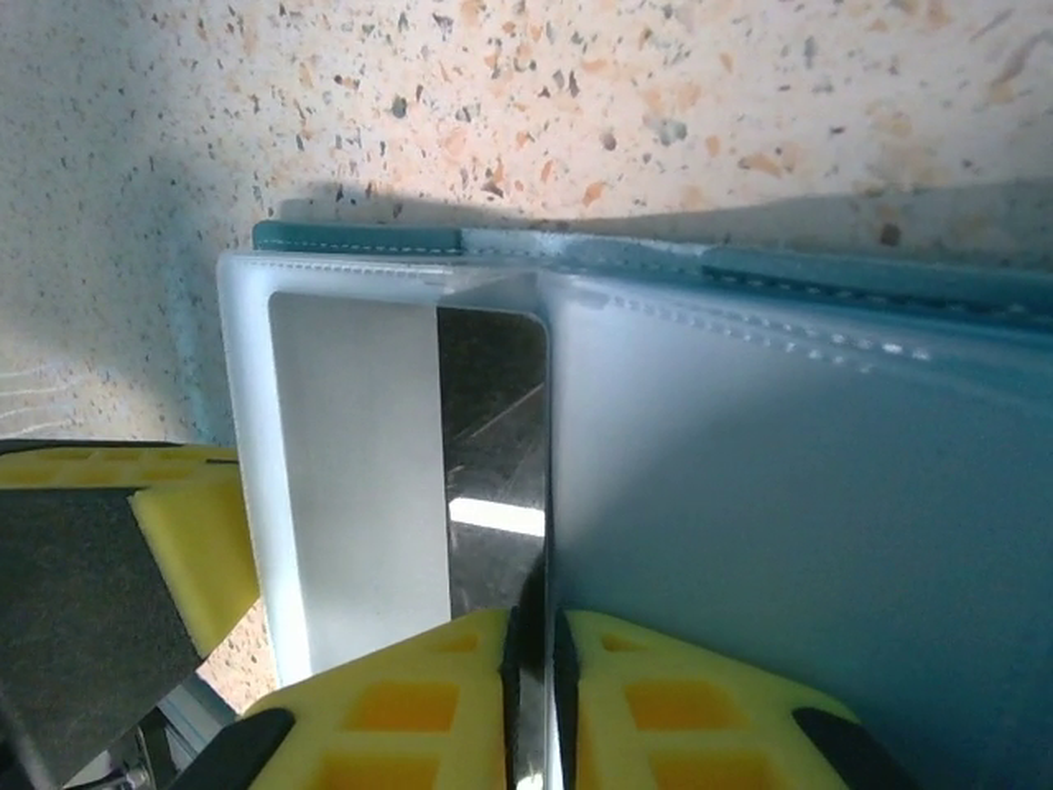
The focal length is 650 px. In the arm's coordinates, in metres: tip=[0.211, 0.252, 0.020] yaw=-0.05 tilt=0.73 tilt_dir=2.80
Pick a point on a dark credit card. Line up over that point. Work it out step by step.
Dark credit card: at (491, 446)
Spot straight below the gripper: (542, 638)
Gap right in the image ≈ -0.008 m
Gap up in the image ≈ 0.028 m
Image right, in the arm's axes = (cos(yaw), sin(yaw)) = (cos(-0.05), sin(-0.05)) = (0.999, -0.050)
Image up, in the arm's axes = (-sin(yaw), cos(yaw)) = (0.050, 0.999)
Move = gap right × image right + gap up × image up = -0.008 × (0.999, -0.050) + 0.028 × (0.050, 0.999) = (-0.007, 0.028) m
Target = tip + move = (0.211, 0.252) + (-0.007, 0.028) = (0.204, 0.280) m
Length of the move = √((-0.007)² + 0.028²) = 0.029 m
Lined up before the move (within 0.02 m)? 0.029 ≥ 0.02, so no
